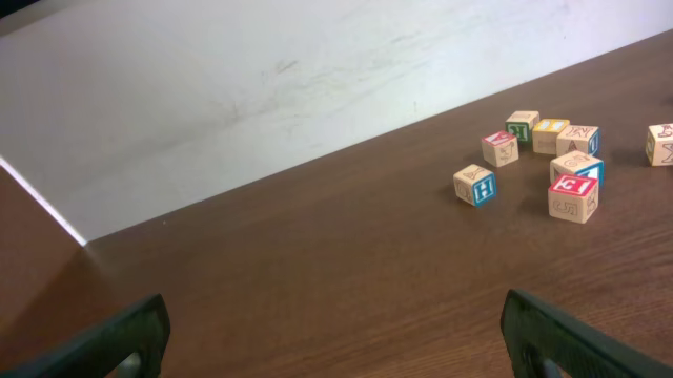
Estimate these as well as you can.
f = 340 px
[request] If the camera image were mistakenly flipped horizontally, would the pale block at x=498, y=145 appear to the left or right of the gripper?
a) left
b) right
[reply] a
[request] Where would the yellow-faced cube at x=548, y=129 land, bottom or top, once the image is given a quarter-turn clockwise?
a) bottom
b) top
[reply] a
